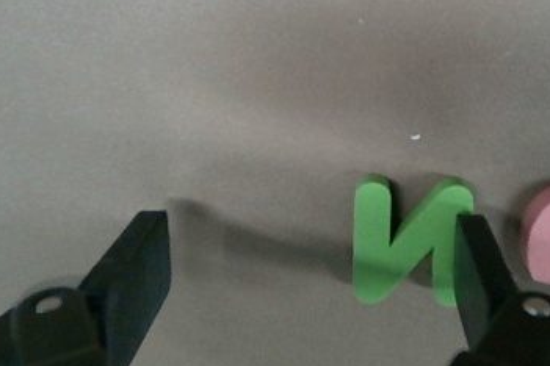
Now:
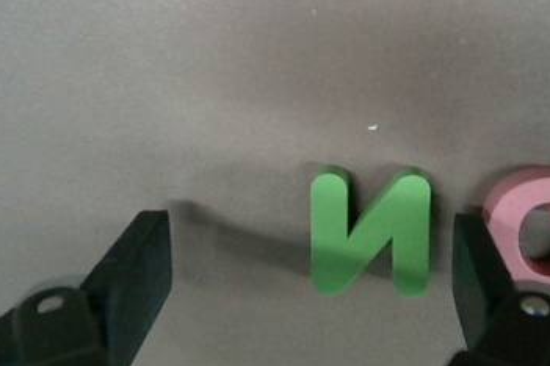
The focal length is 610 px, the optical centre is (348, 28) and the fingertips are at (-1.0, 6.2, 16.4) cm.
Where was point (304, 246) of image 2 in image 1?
[346, 253]
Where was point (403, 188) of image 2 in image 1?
[445, 198]
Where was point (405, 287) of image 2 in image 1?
[444, 295]
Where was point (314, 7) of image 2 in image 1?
[361, 16]
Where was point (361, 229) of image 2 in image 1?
[403, 237]
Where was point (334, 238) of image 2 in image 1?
[376, 246]
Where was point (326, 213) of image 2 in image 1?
[369, 221]
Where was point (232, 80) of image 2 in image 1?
[277, 87]
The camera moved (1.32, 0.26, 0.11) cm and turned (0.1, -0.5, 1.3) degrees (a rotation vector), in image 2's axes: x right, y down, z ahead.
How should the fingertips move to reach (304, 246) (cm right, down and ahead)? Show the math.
Same point in image 1: (346, 253)
Lens distortion: small
Corrected for the turn = (346, 253) rotated by (-0.1, 0.5, -1.3) degrees = (356, 254)
Disparity in x = 356 - 304 = 52 px
Pixels from centre = 356 - 348 = 8 px
Depth = (focal length * move right - pixels from centre * move ahead) / disparity = (610 * 1.32 - 8 * 0.11) / 52 = (805.2 - 0.88) / 52 = 804.32 / 52 = 15.5 cm
Right of the camera = (x - centre x) * depth / focal length = (304 - 348) * 15.5 / 610 = -1.1 cm
Down from the camera = (y - centre y) * depth / focal length = (246 - 28) * 15.5 / 610 = 5.5 cm
From the fingertips = (right, down, depth) - fingertips = (-1.1, 5.5, 15.5) - (-1.0, 6.2, 16.4) = (-0.1, -0.7, -0.9) cm
Would closing now pinch that exact spot? yes
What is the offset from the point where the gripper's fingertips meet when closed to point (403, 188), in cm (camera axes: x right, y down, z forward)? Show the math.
Same point in image 1: (445, 198)
Lens distortion: small
Corrected for the turn = (445, 198) rotated by (-0.1, 0.5, -1.3) degrees = (454, 197)
Disparity in x = 454 - 403 = 51 px
Pixels from centre = 454 - 348 = 106 px
Depth = (focal length * move right - pixels from centre * move ahead) / disparity = (610 * 1.32 - 106 * 0.11) / 51 = (805.2 - 11.66) / 51 = 793.54 / 51 = 15.6 cm
Right of the camera = (x - centre x) * depth / focal length = (403 - 348) * 15.6 / 610 = 1.4 cm
Down from the camera = (y - centre y) * depth / focal length = (188 - 28) * 15.6 / 610 = 4.1 cm
From the fingertips = (right, down, depth) - fingertips = (1.4, 4.1, 15.6) - (-1.0, 6.2, 16.4) = (2.4, -2.1, -0.8) cm
Would closing now pinch that exact spot? no
